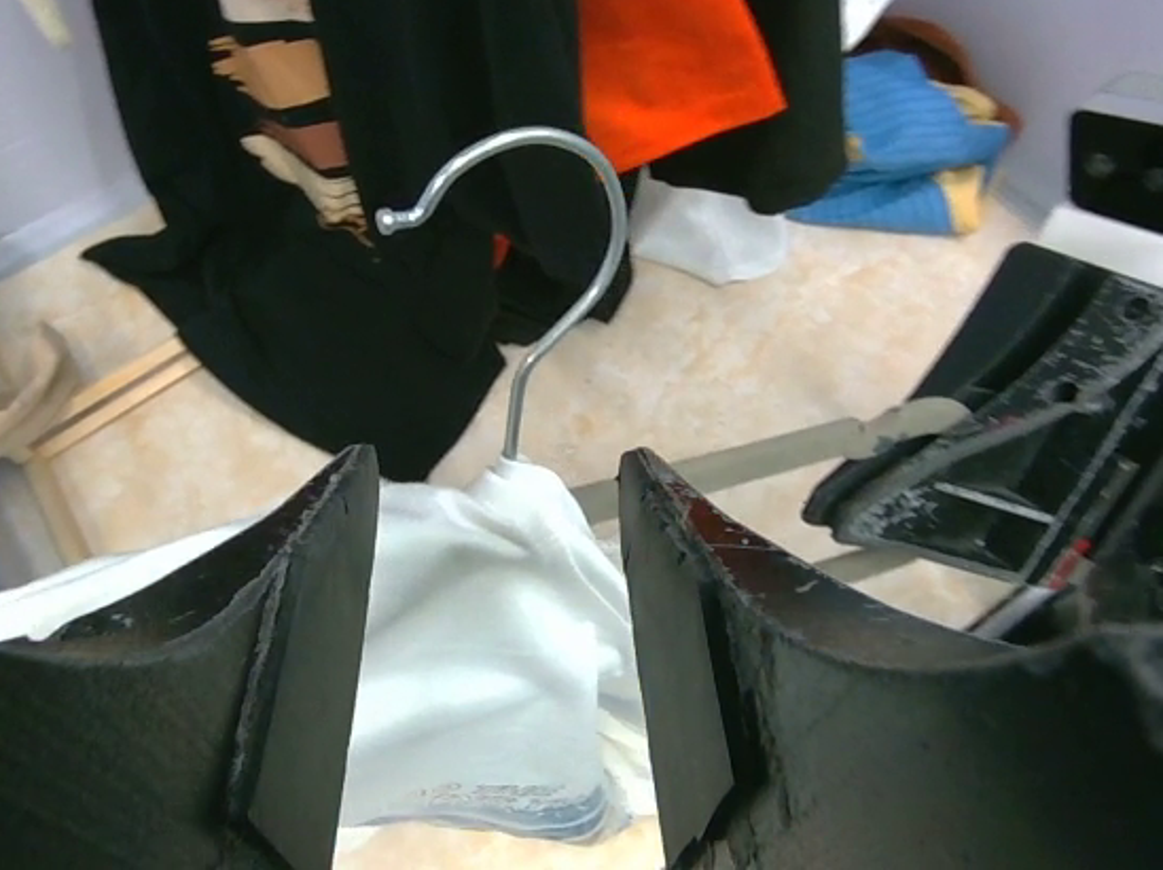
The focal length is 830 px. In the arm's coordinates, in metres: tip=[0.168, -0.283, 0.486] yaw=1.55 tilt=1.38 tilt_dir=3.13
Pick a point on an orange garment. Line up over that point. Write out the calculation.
Orange garment: pixel (681, 75)
Where the gripper would land: (514, 530)
Offset right in the image: about 0.076 m
Offset up in the image: about 0.271 m
Image right, in the arm's axes = (cos(yaw), sin(yaw)) = (cos(1.55), sin(1.55)) = (0.021, 1.000)
Image up, in the arm's axes = (-sin(yaw), cos(yaw)) = (-1.000, 0.021)
Move = offset right * image right + offset up * image up = 0.076 * (0.021, 1.000) + 0.271 * (-1.000, 0.021) = (-0.269, 0.082) m
Target = tip + move = (0.168, -0.283) + (-0.269, 0.082) = (-0.101, -0.201) m
Distance to move = sqrt((-0.269)^2 + 0.082^2) = 0.281 m
Lined up to begin with (within 0.02 m)? 0.281 >= 0.02, so no
